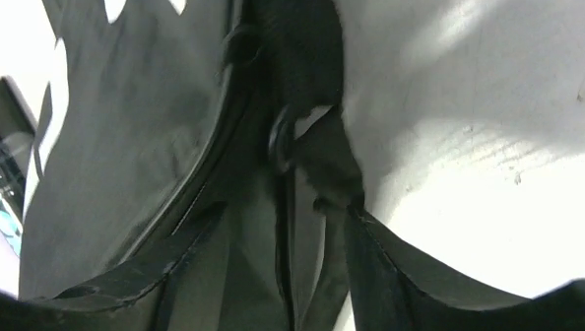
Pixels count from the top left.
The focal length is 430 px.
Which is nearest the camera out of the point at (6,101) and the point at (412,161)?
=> The point at (412,161), it seems.
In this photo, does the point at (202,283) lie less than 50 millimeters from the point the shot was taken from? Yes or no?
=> No
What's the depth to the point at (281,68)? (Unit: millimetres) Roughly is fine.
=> Its depth is about 169 millimeters.
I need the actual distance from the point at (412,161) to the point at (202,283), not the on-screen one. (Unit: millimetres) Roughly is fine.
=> That's roughly 112 millimeters.
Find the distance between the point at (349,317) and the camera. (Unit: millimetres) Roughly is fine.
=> Estimated at 253 millimeters.
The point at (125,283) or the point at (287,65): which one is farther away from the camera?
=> I'd go with the point at (287,65).
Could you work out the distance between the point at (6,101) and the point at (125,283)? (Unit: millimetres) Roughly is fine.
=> Around 377 millimeters, point to point.
